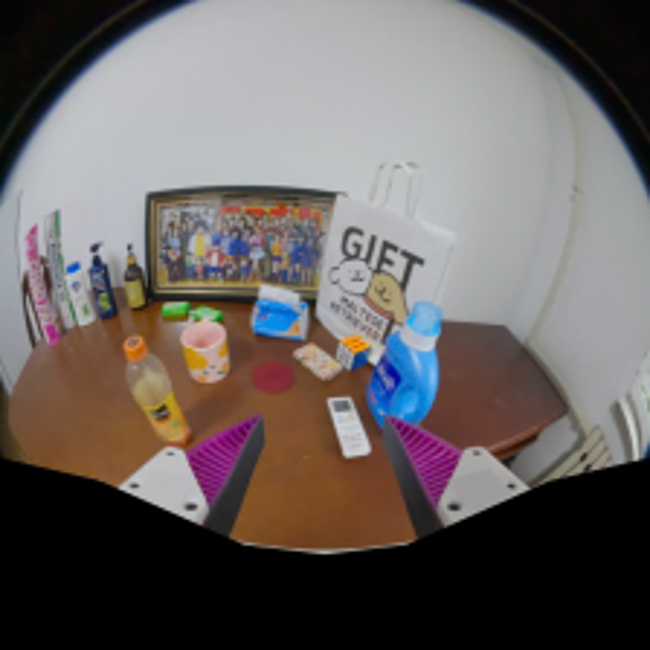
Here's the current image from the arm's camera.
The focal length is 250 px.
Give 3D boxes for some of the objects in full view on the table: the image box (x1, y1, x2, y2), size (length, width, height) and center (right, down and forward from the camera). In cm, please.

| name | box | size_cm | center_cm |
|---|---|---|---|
| orange drink bottle | [122, 337, 192, 447] | [7.5, 4.8, 19.8] | [-25.1, 11.8, 30.6] |
| yellow and white cup | [180, 319, 229, 383] | [10.2, 9.7, 9.4] | [-25.2, 5.9, 48.7] |

